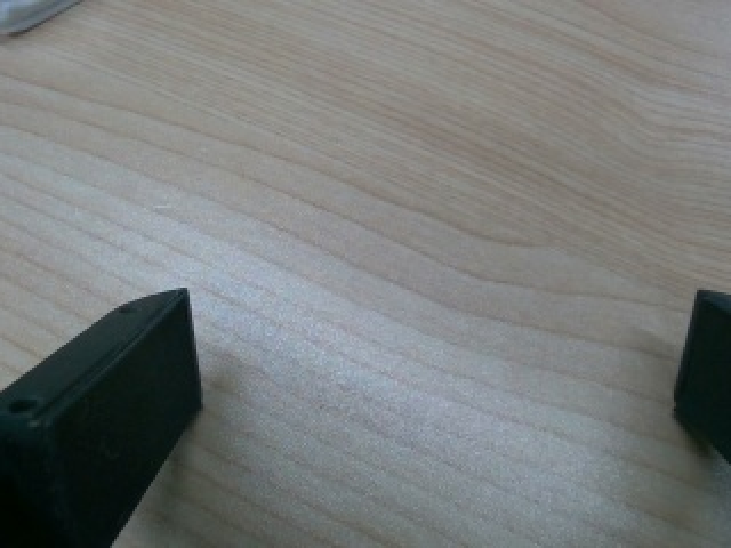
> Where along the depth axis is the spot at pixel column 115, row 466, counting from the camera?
about 6.3 cm
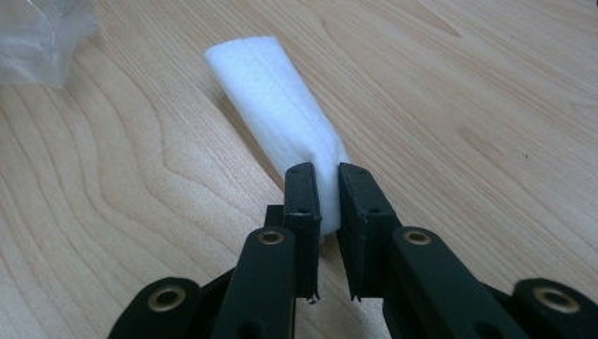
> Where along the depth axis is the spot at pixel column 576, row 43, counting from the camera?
about 16.5 cm
